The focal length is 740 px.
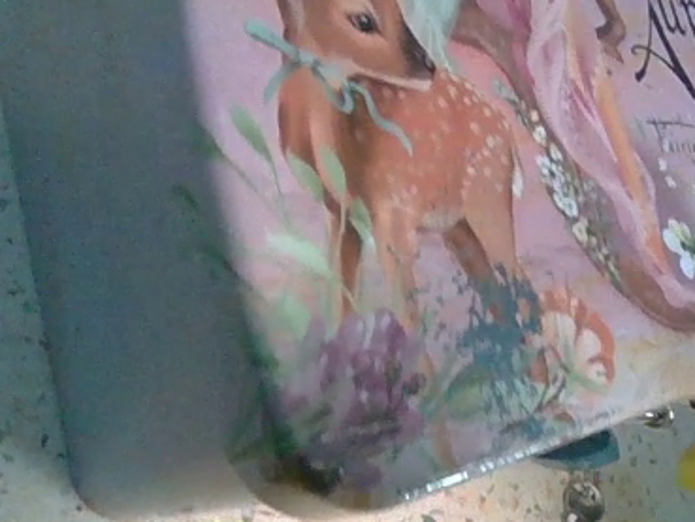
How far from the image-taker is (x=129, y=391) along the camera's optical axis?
0.400 feet

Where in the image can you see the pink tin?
[437,129]

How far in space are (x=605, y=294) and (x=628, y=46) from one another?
6.7 cm

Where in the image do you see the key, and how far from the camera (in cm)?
[575,515], 22.5 cm

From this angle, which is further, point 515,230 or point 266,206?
point 515,230

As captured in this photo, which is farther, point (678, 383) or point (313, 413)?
point (678, 383)

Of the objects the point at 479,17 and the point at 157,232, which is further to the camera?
the point at 479,17

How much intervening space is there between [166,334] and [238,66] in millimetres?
38

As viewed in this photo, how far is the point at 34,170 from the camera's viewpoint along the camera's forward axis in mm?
152

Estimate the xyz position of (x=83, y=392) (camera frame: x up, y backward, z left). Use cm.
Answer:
(-2.5, -14.1, 4.9)

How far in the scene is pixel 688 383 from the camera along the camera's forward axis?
13.3 centimetres

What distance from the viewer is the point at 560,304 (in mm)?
118

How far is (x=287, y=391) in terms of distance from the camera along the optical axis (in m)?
0.086

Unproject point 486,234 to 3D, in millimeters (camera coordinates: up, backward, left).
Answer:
(4, -114, -22)

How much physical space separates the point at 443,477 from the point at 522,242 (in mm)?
43

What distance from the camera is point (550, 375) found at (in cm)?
11.1

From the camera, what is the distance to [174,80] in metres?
0.098

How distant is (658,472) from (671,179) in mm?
145

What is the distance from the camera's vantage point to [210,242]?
0.305 feet

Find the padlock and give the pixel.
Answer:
[584, 451]
